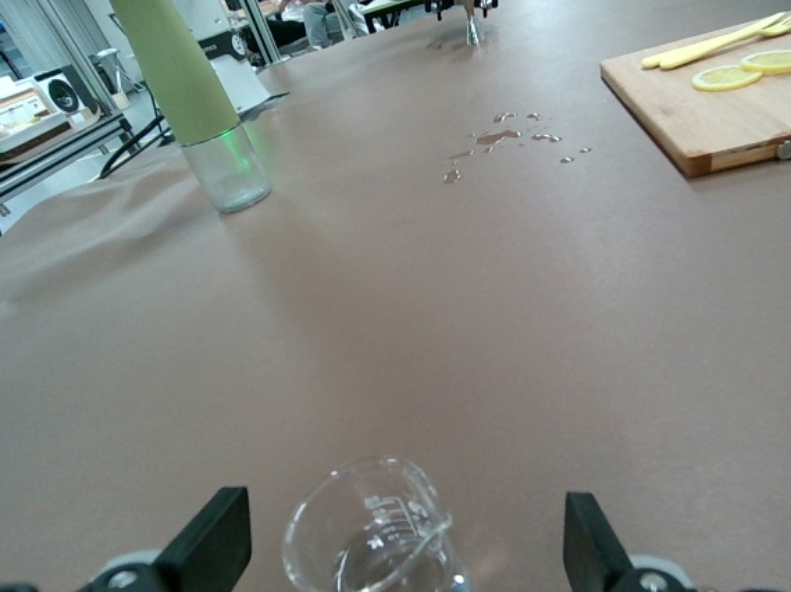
In this photo, the way the wooden cutting board at pixel (712, 131) must go, left or right, to reach the cup is left.
Gripper direction (vertical, image) to get away from the cup: up.
the on-screen vertical direction for getting the wooden cutting board at pixel (712, 131) to the cup is down
toward the wooden cutting board at pixel (712, 131), the camera-relative depth direction for the cup: farther
